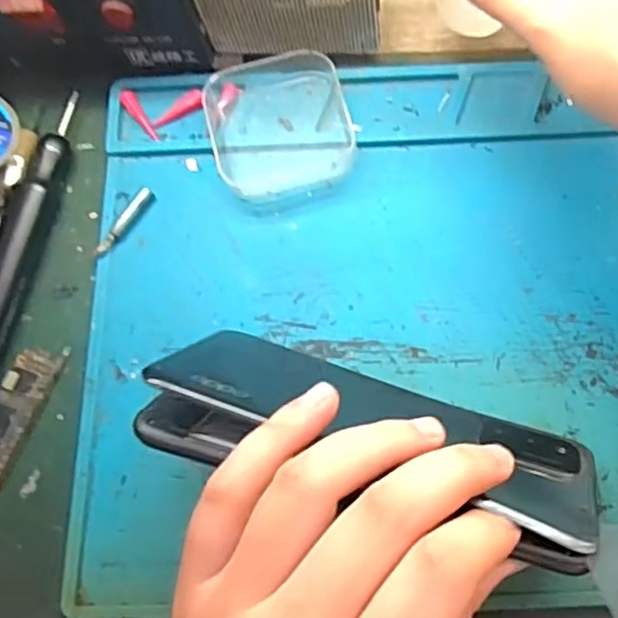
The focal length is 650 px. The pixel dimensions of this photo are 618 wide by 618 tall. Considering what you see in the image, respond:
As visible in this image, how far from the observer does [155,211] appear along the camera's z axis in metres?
0.324

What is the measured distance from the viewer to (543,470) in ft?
0.750

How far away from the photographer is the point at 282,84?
33.3 cm

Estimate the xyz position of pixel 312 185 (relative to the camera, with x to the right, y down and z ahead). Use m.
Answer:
(0.004, -0.057, 0.313)

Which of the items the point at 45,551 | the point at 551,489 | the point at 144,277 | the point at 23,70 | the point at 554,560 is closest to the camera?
the point at 554,560

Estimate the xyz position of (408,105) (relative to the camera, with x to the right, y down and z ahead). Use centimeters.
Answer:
(5.0, -9.8, 32.3)

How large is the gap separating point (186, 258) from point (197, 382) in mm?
98

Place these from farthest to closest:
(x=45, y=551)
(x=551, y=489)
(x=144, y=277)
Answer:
(x=144, y=277), (x=45, y=551), (x=551, y=489)

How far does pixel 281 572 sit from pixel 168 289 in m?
0.167

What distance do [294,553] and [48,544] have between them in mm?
151

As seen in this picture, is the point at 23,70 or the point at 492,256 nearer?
the point at 492,256

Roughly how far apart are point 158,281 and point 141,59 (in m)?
0.107

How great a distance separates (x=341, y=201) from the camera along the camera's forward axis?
12.23 inches

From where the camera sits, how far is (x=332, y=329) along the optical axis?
11.46 inches

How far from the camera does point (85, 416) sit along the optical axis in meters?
0.297

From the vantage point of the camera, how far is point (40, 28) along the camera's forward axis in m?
0.317

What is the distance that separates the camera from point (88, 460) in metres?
0.290

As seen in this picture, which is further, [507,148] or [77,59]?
[77,59]

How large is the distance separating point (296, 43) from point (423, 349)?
16.2 cm

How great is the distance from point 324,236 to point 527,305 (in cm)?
9.7

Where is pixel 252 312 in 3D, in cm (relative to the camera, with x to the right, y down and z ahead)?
(-2.3, 0.2, 29.9)

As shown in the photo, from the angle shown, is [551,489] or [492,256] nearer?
[551,489]

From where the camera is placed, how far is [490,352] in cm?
27.4
